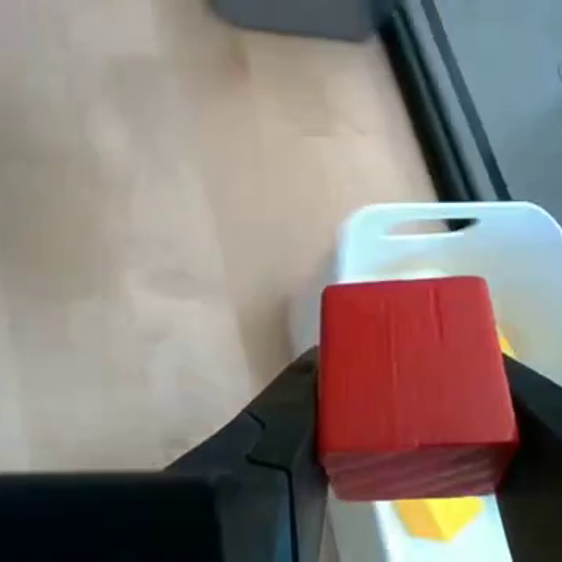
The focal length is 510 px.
**Question:** Which way must the camera pan, left or right, for the white bin near (512, 250) to leave the frame without ever passing the middle?
**Answer:** left

**Question:** If y increases upward from the bottom of the image, is the y of the red cube near (416, 423) minus the y of the yellow block near (436, 517) negative or positive?
**Answer:** positive

**Question:** If the gripper always grabs whichever remaining object is closest to the camera, would it grab the yellow block near (436, 517) later than the red cube near (416, 423)?
**Answer:** yes

